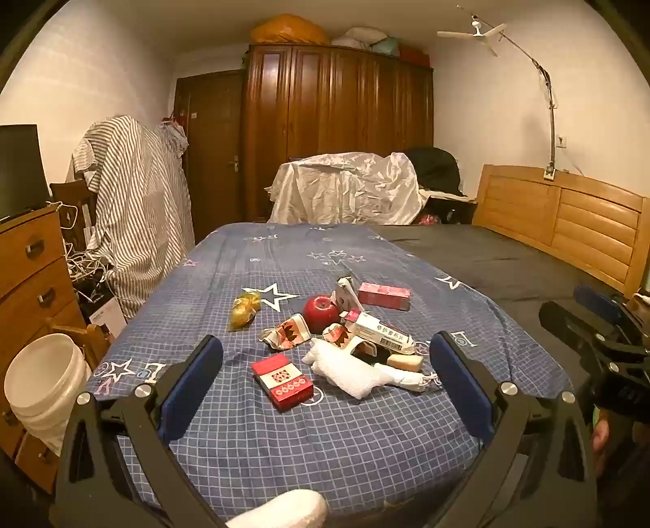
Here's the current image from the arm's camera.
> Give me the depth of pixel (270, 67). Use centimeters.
159
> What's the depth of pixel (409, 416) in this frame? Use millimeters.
285
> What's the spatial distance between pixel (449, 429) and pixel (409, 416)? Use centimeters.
6
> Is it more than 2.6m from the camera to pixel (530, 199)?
No.
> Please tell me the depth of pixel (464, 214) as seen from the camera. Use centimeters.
171
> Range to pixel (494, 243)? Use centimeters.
123
